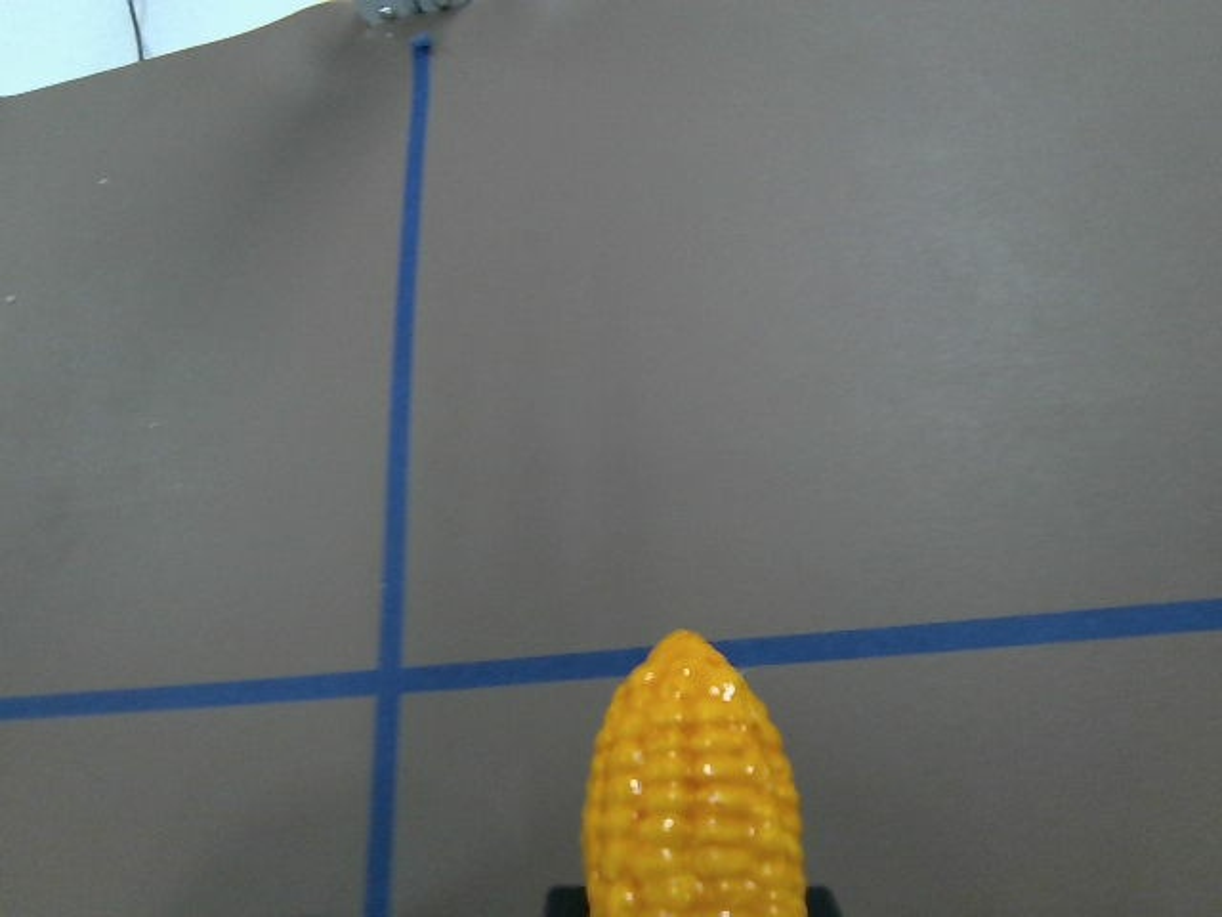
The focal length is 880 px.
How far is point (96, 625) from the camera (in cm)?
38.7
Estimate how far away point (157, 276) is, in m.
0.47
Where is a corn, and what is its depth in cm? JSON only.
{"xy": [690, 822], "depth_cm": 15.4}
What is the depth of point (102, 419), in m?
0.44
